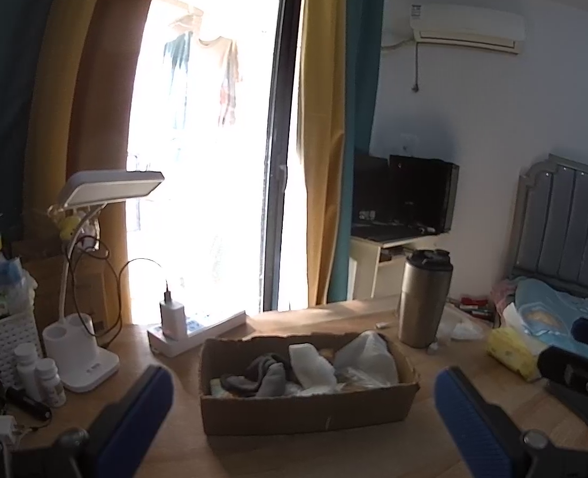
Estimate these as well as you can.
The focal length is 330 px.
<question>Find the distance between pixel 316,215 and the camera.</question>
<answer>1.189 metres</answer>
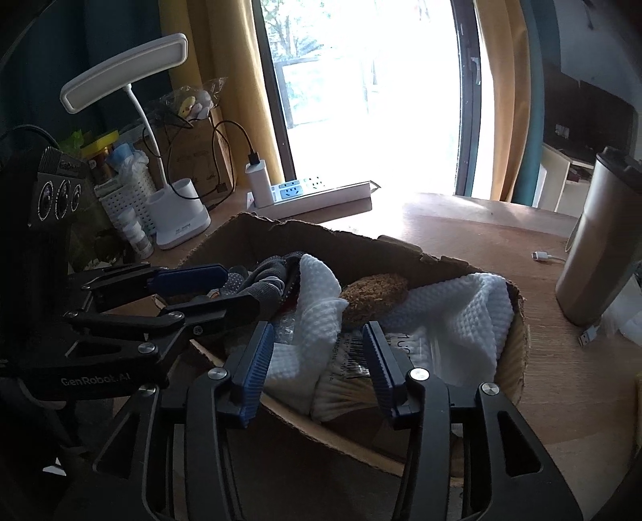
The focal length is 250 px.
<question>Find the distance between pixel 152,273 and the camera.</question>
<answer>0.145 metres</answer>
